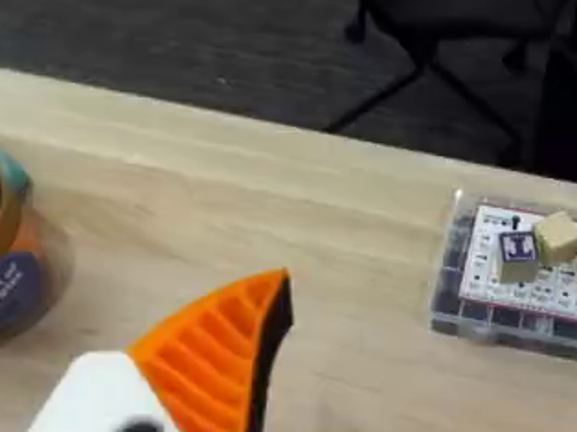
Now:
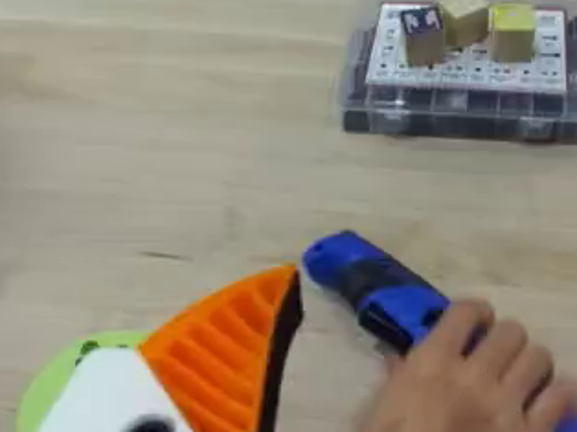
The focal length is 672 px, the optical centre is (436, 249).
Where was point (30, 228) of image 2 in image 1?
hidden
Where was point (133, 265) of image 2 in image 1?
out of view
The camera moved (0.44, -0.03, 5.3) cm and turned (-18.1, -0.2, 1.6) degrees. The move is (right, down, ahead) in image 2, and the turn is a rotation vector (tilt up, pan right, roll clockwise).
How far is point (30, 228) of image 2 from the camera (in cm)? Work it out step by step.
Same point in image 1: hidden, so can't triangulate
Depth ≈ 45.3 cm
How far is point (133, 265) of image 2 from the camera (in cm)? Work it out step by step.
Same point in image 1: out of view, so can't triangulate
Depth ≈ 44.7 cm
